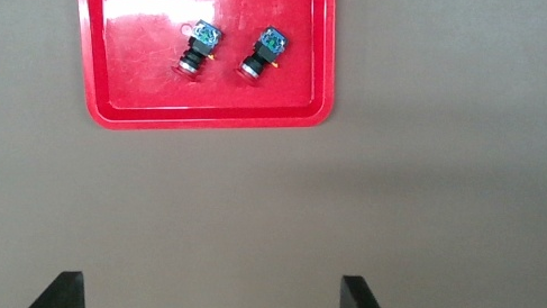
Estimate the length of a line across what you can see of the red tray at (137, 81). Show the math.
True size ≈ 33.4 cm
Edges: (79, 25), (334, 22)
Size in the image = √((334 − 79)² + (25 − 22)²) = 255 px
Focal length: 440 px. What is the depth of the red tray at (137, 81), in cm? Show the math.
Depth = focal length × true size / size in the image = 440 × 33.4 / 255 = 57.6 cm
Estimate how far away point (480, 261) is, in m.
0.652
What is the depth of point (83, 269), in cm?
66.5
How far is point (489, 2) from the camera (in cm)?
57.9
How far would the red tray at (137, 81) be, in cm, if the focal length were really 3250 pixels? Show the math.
Depth = focal length × true size / size in the image = 3250 × 33.4 / 255 = 425.7 cm
